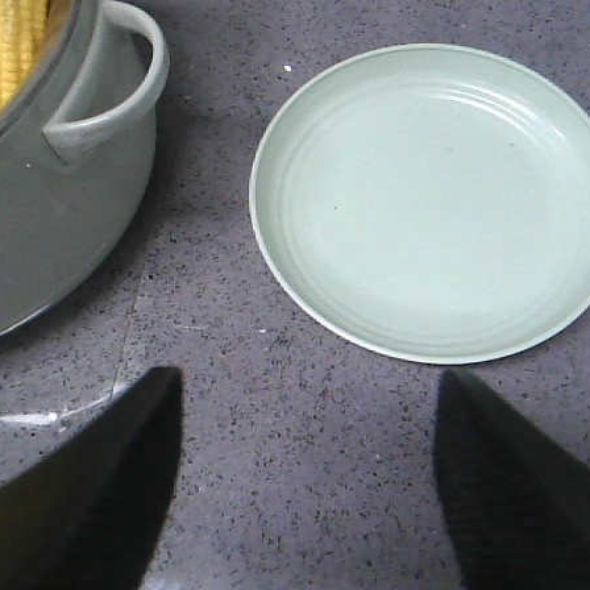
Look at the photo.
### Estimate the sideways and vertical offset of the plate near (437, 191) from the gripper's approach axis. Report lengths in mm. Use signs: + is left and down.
[-73, 29]

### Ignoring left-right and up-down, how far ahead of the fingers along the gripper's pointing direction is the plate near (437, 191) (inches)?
9.9

